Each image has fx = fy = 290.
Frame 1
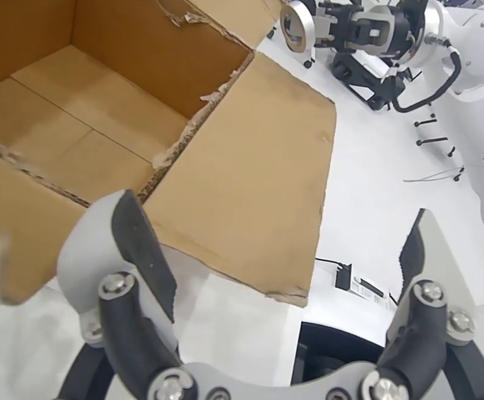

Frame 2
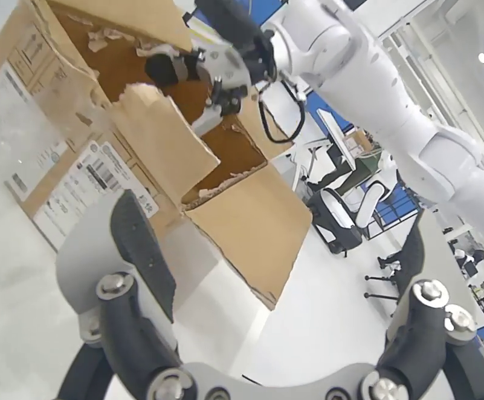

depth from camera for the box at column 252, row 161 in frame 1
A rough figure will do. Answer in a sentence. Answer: The scene depth at the box at column 252, row 161 in frame 1 is 23cm.
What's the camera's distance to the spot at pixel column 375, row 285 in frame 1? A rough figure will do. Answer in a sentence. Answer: The camera is separated from the spot at pixel column 375, row 285 in frame 1 by 134cm.
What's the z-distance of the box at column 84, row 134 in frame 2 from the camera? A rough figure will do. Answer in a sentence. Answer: The depth of the box at column 84, row 134 in frame 2 is 27cm.
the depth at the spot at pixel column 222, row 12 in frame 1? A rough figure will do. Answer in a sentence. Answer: From the lens, the spot at pixel column 222, row 12 in frame 1 is about 37cm away.
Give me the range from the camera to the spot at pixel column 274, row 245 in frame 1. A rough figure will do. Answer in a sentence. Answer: The spot at pixel column 274, row 245 in frame 1 lies at roughly 19cm from the camera.
